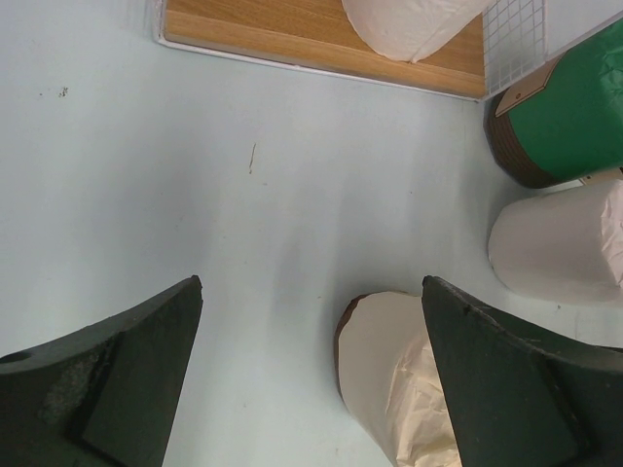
### If the gripper ignored the item closer to the image's bottom edge, which of the cream-white paper-wrapped roll near (557, 242) or the cream-white paper towel roll near (403, 29) would it pick?
The cream-white paper towel roll

### If this image loads line by line from the top down, which of the cream-white paper towel roll near (403, 29) or the cream-white paper-wrapped roll near (557, 242) appears on screen first?
The cream-white paper towel roll

### Which appears later when sweeping across the photo from left to right, the cream-white paper towel roll near (403, 29) or the cream-white paper-wrapped roll near (557, 242)?
The cream-white paper-wrapped roll

### In the picture, is moving to the cream-white paper-wrapped roll near (557, 242) from the centre a move away from or towards the right edge?
Towards

